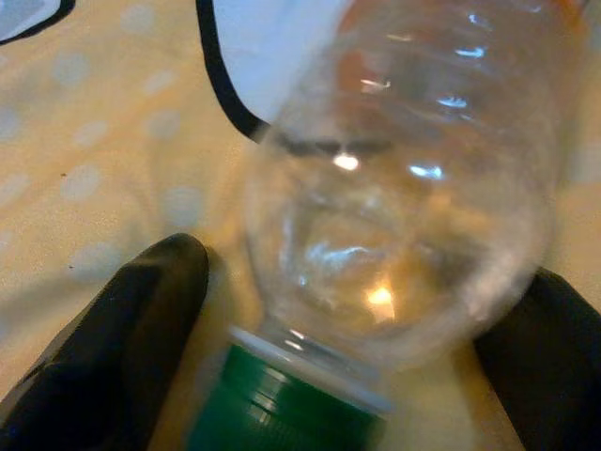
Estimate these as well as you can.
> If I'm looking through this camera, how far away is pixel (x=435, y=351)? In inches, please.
The camera is separated from pixel (x=435, y=351) by 3 in.
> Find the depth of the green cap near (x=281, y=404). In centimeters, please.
From the lens, the green cap near (x=281, y=404) is about 7 cm away.
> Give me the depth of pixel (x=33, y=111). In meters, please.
The distance from the camera to pixel (x=33, y=111) is 0.13 m.
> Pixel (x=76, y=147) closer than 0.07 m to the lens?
nope
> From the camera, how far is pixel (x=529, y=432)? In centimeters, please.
Pixel (x=529, y=432) sits 7 cm from the camera.
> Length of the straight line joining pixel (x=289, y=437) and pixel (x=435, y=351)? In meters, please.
The actual distance between pixel (x=289, y=437) and pixel (x=435, y=351) is close to 0.03 m.
